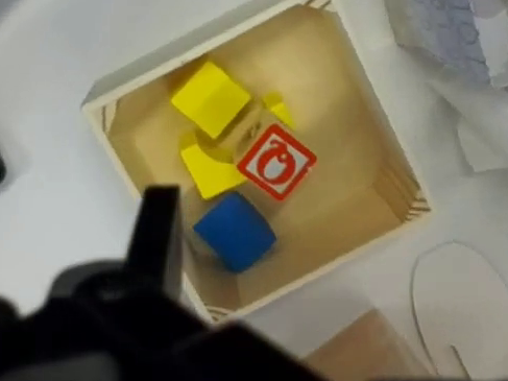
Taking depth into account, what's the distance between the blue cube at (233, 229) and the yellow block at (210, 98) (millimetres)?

79 mm

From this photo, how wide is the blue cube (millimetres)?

38 mm

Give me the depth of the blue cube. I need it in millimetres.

406 mm

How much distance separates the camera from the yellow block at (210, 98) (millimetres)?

368 mm

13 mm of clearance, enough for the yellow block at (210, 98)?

No

